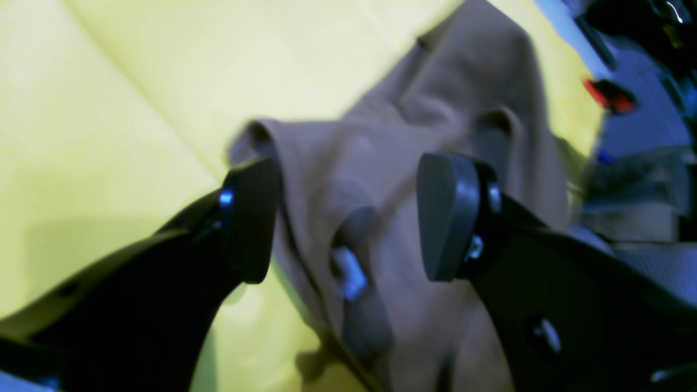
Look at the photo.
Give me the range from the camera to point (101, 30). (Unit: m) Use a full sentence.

The distance between the lens and point (101, 30) is 0.15 metres.

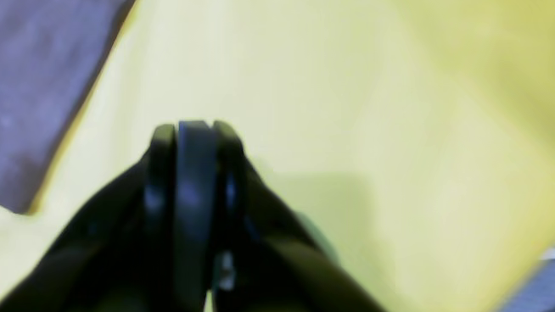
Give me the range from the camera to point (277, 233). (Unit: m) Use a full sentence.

The distance between the lens and point (277, 233) is 0.08 metres.

